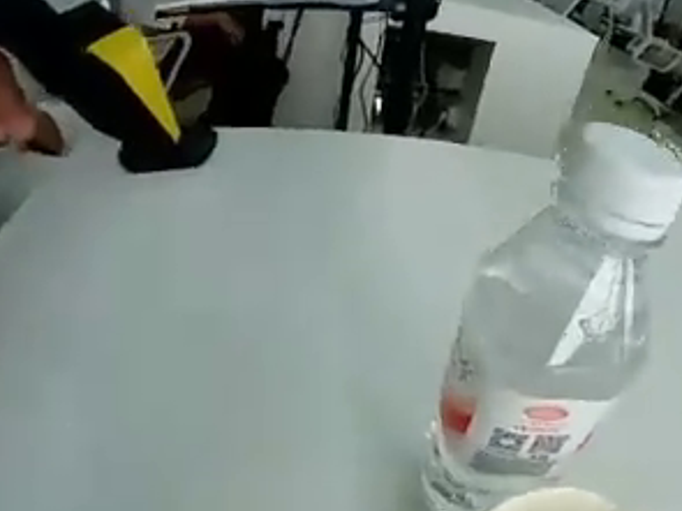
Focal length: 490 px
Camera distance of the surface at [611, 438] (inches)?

9.4 inches

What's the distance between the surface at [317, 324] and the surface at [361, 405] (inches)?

2.6 inches

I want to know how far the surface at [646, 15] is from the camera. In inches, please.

154.8 inches

